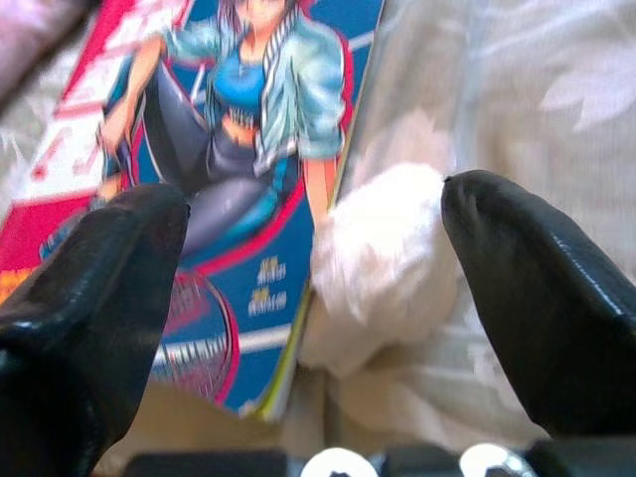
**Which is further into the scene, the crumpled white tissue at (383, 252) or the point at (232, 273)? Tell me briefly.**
My answer is the point at (232, 273).

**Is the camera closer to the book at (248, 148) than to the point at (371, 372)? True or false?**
False

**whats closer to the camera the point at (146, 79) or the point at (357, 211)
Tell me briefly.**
Pretty sure it's the point at (357, 211).

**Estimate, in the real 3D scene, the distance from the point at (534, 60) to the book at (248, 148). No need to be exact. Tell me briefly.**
Estimated: 12 cm.

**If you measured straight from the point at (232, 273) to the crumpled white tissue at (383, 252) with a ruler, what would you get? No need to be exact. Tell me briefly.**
About 6 cm apart.

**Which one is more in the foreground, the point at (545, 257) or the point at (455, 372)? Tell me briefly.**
The point at (545, 257), by the look of it.

